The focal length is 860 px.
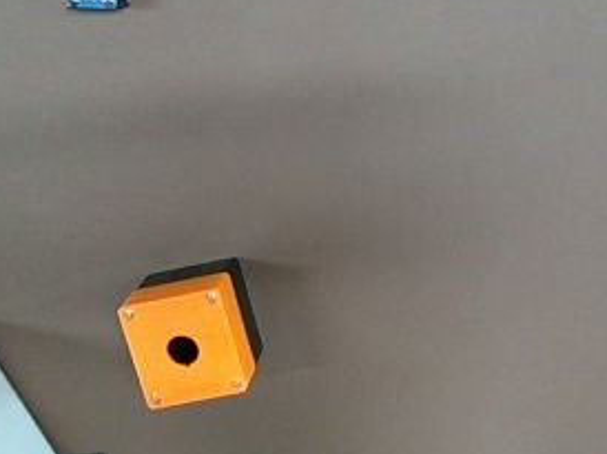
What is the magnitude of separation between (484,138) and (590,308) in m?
0.154

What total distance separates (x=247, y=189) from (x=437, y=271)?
15.1cm

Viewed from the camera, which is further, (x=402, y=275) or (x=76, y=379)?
(x=76, y=379)

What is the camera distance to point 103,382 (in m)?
0.694

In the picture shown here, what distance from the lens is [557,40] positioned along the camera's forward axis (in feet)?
1.863

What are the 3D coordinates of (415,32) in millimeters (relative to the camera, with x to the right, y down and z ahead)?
(77, -135, 580)

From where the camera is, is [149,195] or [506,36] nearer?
[506,36]

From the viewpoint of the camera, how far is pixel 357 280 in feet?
2.105

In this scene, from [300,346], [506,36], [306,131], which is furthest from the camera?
[300,346]

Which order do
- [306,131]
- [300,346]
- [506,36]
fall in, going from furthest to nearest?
[300,346] → [306,131] → [506,36]

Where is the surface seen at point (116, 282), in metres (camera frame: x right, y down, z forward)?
(-0.137, 0.040, 0.667)

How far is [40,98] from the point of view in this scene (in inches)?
24.87

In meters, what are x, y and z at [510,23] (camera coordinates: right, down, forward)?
(0.142, -0.140, 0.569)

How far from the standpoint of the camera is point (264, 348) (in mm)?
669

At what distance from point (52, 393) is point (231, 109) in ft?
0.879

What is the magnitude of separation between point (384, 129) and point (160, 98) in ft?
0.524

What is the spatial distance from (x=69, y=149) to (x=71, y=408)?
0.206 m

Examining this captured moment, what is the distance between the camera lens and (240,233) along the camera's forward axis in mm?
643

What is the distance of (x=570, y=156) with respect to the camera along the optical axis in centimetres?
59.1

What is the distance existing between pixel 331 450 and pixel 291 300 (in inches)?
5.08

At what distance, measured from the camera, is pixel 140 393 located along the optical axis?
2.276ft

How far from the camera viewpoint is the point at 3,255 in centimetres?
67.3

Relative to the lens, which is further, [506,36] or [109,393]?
[109,393]
